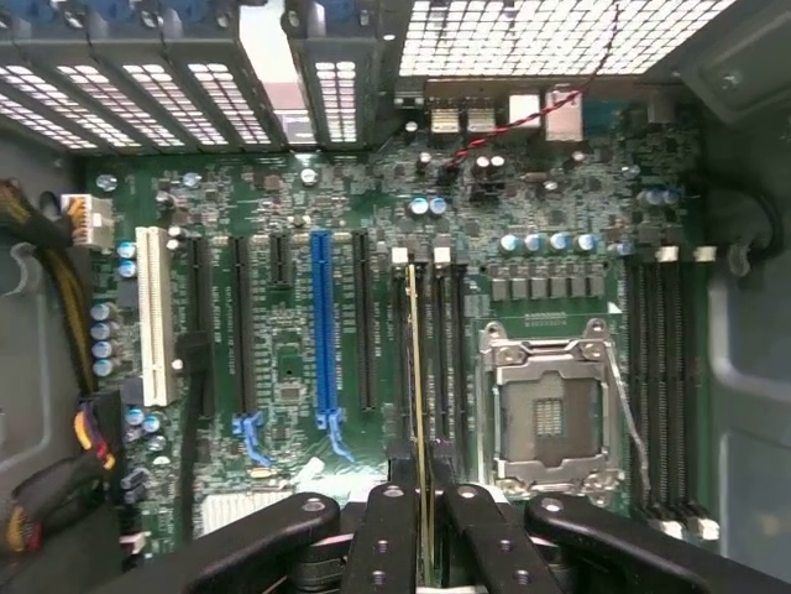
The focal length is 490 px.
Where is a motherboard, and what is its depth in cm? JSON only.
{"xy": [312, 316], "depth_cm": 25.1}
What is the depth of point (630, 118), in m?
0.252
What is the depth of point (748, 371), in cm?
24.5
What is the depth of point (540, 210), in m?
0.258
